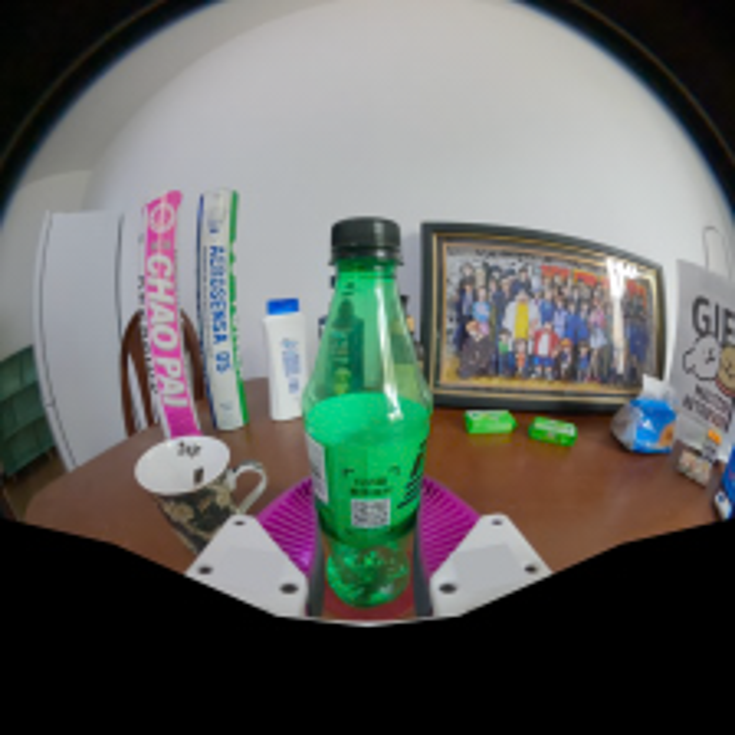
Compute the depth of pixel <211, 162> in camera coordinates.
24.5 in.
From where this photo was taken, how far away is pixel <559, 270>?
17.9 in.
Is pixel <539, 438> further away from the camera than pixel <149, 520>?
Yes.
Which is nearest the camera out of pixel <251, 378> and pixel <234, 359>?
Pixel <234, 359>.
What's the depth of pixel <172, 234> in this frame?
11.7 in.
